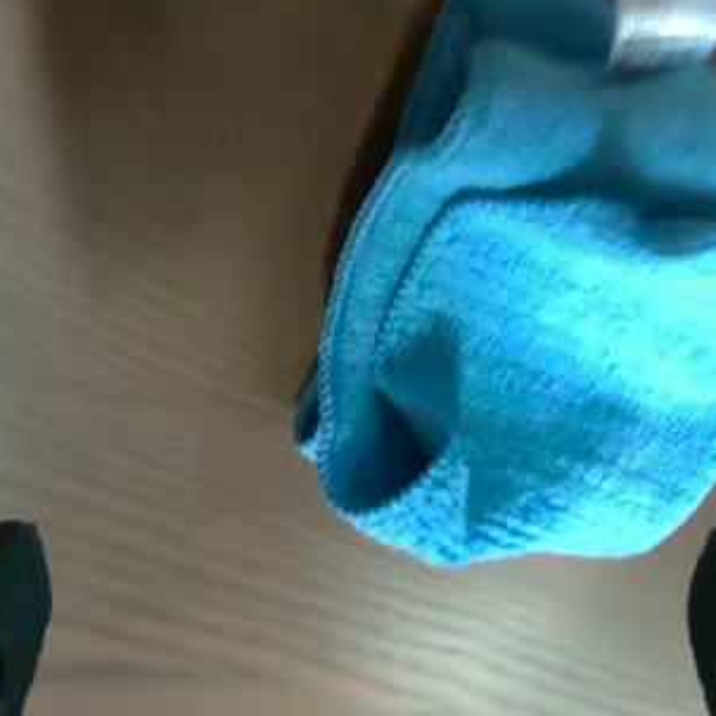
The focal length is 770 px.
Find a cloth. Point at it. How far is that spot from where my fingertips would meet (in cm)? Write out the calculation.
Where the fingertips would meet: pixel (354, 563), depth ~ 9.5 cm
Cloth: pixel (605, 273), depth ~ 16.1 cm
Forward = object depth - fingertip depth = 16.1 - 9.5 = 6.6 cm
Right of the fingertips ~ 5.2 cm
Down from the fingertips ~ -3.7 cm
Total distance = sqrt(forward**2 + right**2 + down**2) = sqrt(6.6**2 + 5.2**2 + (-3.7)**2) = 9.2 cm
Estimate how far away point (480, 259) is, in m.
0.165
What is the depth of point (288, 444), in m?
0.211
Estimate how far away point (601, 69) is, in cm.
16.0
